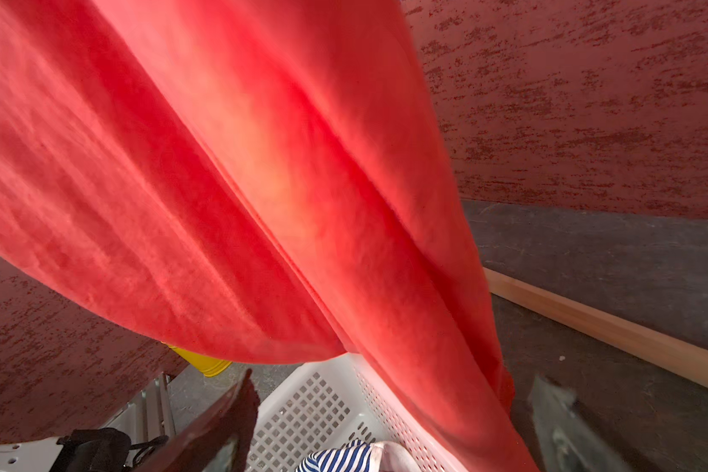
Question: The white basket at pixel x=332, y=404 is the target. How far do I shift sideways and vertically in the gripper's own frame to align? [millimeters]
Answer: 80 mm to the left and 274 mm down.

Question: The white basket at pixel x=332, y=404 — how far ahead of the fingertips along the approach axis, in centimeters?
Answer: 18.4 cm.

